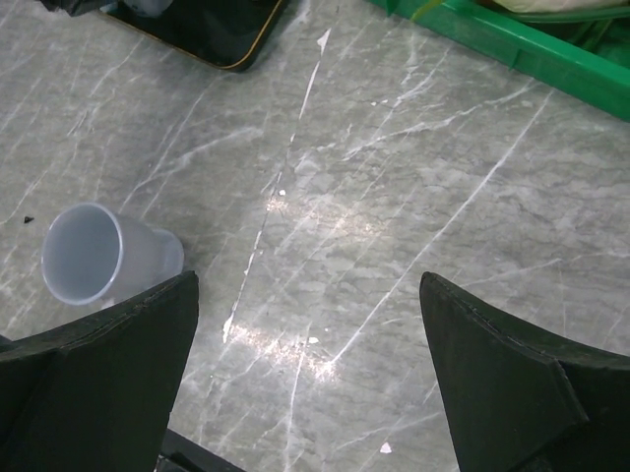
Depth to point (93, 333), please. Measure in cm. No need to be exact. Approximately 9 cm.
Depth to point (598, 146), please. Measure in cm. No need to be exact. Approximately 31 cm.
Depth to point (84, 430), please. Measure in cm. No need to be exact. Approximately 8 cm.
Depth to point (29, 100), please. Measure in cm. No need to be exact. Approximately 50 cm.
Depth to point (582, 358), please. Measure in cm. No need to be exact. Approximately 7 cm.
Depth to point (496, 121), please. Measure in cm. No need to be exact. Approximately 33 cm.
